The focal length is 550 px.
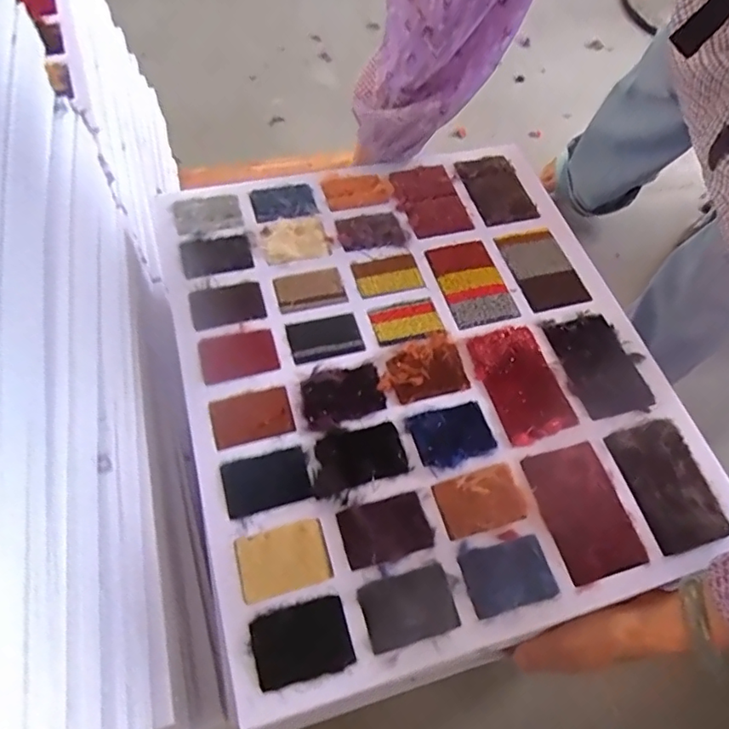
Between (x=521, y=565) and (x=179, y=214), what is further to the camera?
(x=179, y=214)

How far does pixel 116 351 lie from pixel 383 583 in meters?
0.25

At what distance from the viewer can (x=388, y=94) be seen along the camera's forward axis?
1.585 ft

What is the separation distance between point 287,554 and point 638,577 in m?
0.22

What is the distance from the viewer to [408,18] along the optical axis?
41.4cm

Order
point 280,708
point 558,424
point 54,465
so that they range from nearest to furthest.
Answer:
1. point 54,465
2. point 280,708
3. point 558,424

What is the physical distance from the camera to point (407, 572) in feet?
1.07

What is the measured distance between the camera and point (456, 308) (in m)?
0.45

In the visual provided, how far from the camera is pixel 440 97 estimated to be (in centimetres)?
46.0

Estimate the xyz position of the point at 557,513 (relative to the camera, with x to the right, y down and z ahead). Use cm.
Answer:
(12.8, 9.9, 34.6)

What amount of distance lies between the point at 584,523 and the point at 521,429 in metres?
0.08

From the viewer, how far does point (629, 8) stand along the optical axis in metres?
1.52

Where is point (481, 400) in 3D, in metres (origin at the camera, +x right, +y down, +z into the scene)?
(0.086, 0.027, 0.394)

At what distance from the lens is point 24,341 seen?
0.26 metres

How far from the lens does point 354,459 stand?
36.4 centimetres

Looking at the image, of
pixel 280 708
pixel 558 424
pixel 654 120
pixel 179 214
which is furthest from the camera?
pixel 654 120

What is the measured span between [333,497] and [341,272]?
201mm

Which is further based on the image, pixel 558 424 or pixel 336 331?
pixel 336 331

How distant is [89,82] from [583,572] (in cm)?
60.2

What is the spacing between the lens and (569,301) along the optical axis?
1.484 feet

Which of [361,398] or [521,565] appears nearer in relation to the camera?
[521,565]

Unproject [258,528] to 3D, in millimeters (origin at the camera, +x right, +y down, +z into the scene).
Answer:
(-66, 104, 344)

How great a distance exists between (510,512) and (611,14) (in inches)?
64.37
